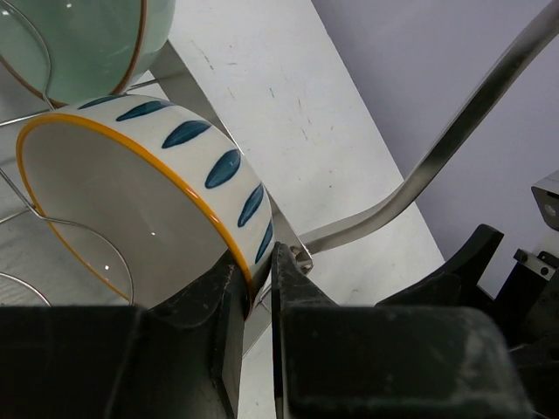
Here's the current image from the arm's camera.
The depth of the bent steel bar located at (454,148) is 151 mm.
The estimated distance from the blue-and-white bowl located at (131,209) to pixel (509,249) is 581 mm.
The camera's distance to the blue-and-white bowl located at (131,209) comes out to 166 mm.
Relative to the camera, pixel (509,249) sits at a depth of 537 mm.
